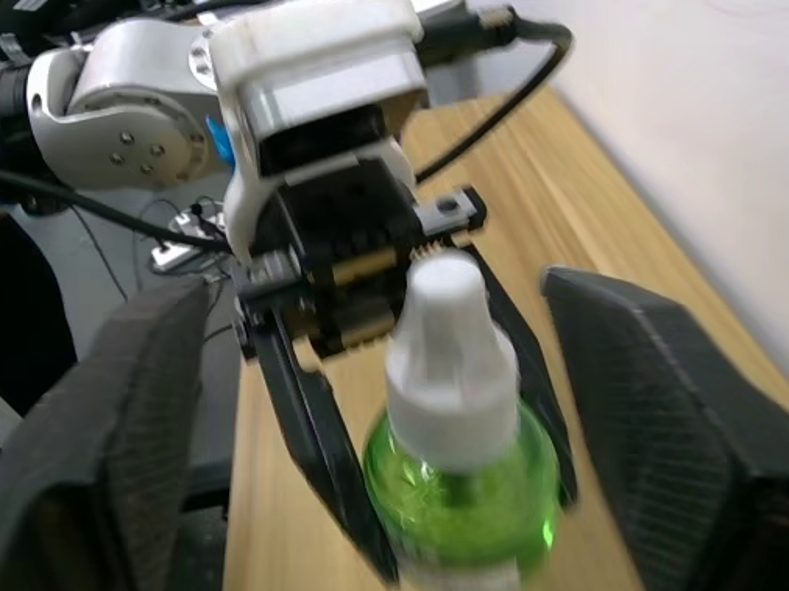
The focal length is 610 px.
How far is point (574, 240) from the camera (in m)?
0.43
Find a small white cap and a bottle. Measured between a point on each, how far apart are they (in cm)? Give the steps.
Small white cap: pixel (449, 360), depth ≈ 10.5 cm
Bottle: pixel (460, 467), depth ≈ 11.9 cm
Difference across the image ≈ 2.5 cm
Depth difference = 11.9 − 10.5 = 1.4 cm
Straight-line distance = √(difference across the image² + depth difference²) = √(2.5² + 1.4²) = 2.9 cm
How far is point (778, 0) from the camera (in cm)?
30.7
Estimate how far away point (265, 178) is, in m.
0.16
